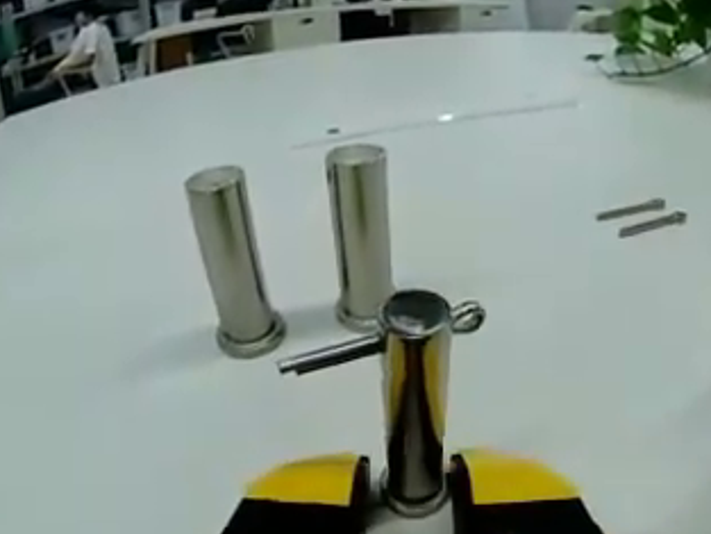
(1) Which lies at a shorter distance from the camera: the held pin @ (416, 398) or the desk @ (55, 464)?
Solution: Closer: the held pin
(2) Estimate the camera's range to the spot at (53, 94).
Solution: Somewhere near 341.0 cm.
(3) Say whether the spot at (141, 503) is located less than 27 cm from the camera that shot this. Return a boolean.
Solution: True
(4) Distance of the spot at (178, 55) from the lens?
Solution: 427.5 cm from the camera.
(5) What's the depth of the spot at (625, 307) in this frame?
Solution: Roughly 17.3 cm.
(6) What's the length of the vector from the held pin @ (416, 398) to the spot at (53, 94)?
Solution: The distance is about 451.9 cm.
